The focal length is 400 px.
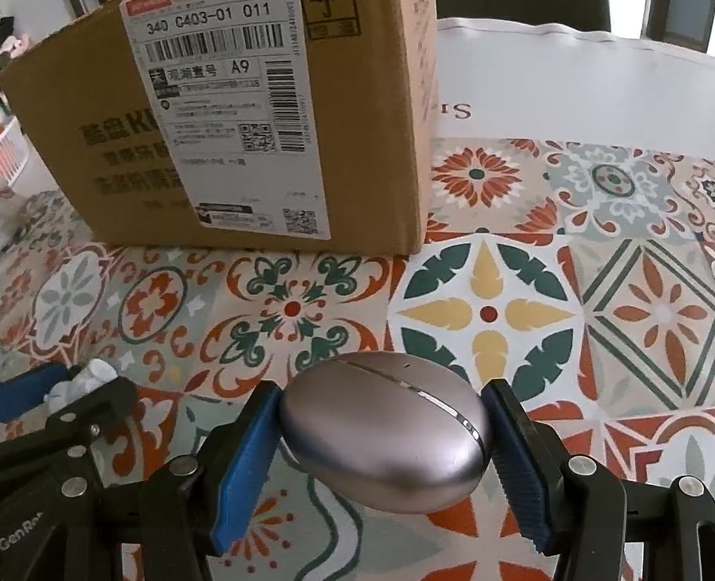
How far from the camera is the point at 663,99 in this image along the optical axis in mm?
262

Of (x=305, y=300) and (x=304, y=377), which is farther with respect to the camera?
(x=305, y=300)

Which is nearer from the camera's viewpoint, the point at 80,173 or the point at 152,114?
the point at 152,114

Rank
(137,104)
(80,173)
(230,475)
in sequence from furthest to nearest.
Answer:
(80,173) > (137,104) > (230,475)

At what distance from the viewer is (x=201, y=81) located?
5.05 inches

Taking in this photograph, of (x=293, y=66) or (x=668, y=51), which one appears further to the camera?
(x=668, y=51)

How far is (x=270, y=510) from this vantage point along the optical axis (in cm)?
13.5

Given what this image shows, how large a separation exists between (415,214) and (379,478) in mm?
114

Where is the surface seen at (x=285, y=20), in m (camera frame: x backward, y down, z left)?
(-0.105, -0.086, 0.024)

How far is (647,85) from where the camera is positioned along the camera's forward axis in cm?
28.0

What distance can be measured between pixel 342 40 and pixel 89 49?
0.11m

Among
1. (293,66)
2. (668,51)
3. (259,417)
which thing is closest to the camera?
(259,417)

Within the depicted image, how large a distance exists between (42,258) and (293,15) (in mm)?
311

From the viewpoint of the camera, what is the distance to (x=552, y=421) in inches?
5.36

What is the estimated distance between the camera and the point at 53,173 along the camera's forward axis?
19.2cm

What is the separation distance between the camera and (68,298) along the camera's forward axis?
0.23m

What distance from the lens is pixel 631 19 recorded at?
2.900 feet

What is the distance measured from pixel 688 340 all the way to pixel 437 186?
163 millimetres

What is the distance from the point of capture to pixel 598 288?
6.52 inches

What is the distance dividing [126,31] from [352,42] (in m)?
0.09

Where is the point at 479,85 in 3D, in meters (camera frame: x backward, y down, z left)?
(-0.297, -0.176, -0.103)

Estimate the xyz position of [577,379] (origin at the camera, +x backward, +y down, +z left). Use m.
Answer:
(-0.144, 0.037, -0.090)

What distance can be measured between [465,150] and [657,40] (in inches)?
144.82
